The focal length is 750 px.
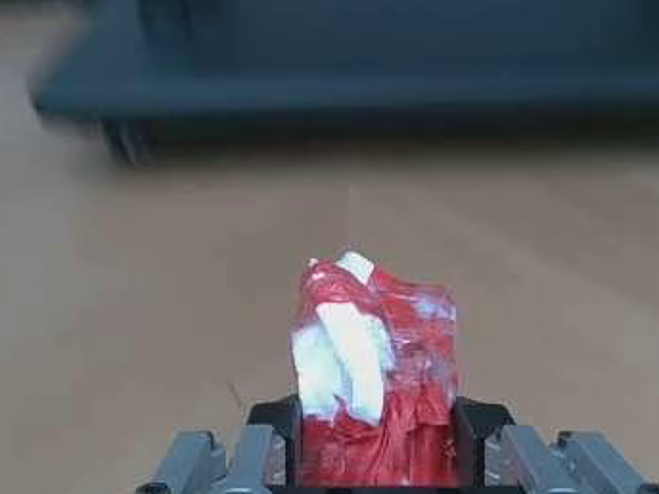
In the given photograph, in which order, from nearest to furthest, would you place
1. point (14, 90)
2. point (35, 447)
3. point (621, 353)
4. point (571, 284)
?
point (35, 447)
point (621, 353)
point (571, 284)
point (14, 90)

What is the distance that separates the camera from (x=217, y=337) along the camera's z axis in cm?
47.0

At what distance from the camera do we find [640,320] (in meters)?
0.47

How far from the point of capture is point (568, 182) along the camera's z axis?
0.60 m

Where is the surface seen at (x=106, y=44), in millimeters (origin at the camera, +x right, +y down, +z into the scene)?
(-191, -173, 640)

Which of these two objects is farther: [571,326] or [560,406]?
[571,326]

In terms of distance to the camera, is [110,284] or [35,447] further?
[110,284]

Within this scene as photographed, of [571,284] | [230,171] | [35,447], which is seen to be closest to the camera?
[35,447]

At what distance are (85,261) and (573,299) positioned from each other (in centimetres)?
34.0

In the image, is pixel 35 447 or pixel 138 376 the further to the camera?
pixel 138 376

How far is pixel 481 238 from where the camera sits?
54.3cm

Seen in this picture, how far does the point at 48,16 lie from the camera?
0.97 meters

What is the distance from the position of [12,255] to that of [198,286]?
0.488ft

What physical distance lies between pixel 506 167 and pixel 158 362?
329mm

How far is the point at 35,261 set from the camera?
54.1cm

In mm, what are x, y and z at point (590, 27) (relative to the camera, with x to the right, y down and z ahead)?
(223, -187, 634)

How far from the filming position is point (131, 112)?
57.3 centimetres

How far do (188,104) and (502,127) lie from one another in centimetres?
28.0

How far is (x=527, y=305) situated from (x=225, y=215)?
0.781ft

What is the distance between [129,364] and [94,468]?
0.07 meters

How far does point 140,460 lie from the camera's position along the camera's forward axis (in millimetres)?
396

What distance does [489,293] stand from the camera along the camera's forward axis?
0.49 meters

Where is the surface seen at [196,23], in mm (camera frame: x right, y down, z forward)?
(-121, -202, 678)
